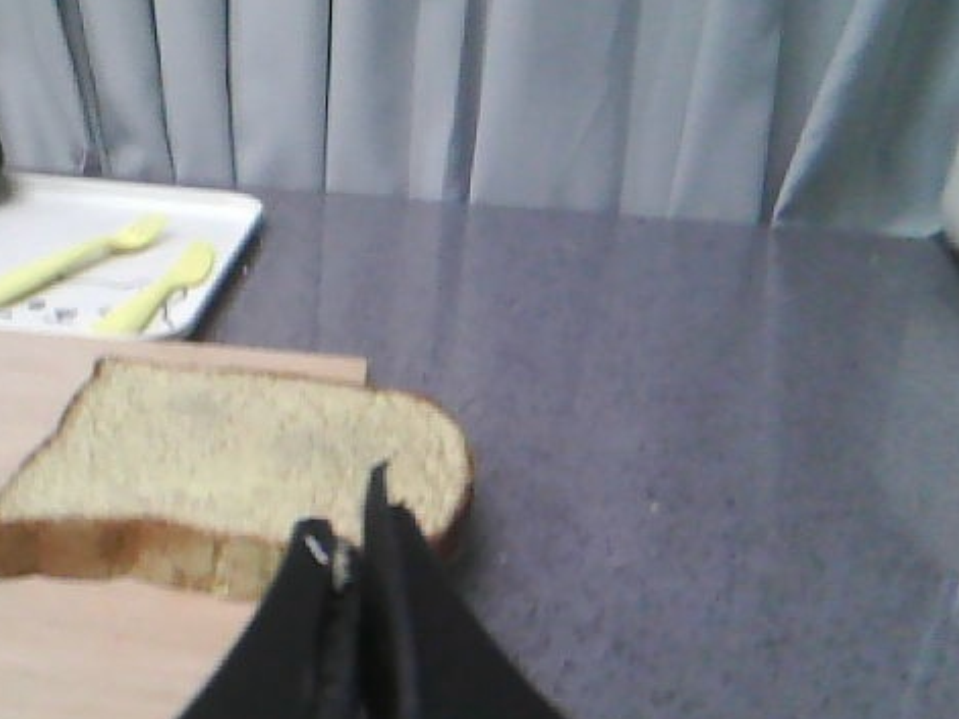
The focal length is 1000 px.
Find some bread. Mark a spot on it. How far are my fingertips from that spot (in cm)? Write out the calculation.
Where the fingertips would meet: pixel (363, 591), depth ≈ 11.7 cm
Bread: pixel (174, 473), depth ≈ 31.5 cm
Ahead = object depth - fingertip depth = 31.5 - 11.7 = 19.8 cm
Right of the fingertips ≈ -5.4 cm
Down from the fingertips ≈ 1.7 cm
Straight-line distance = √(ahead² + right² + down²) = √(19.8² + (-5.4)² + 1.7²) = 20.6 cm
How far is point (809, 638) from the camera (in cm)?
30.8
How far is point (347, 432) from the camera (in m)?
0.345
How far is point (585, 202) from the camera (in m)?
0.754
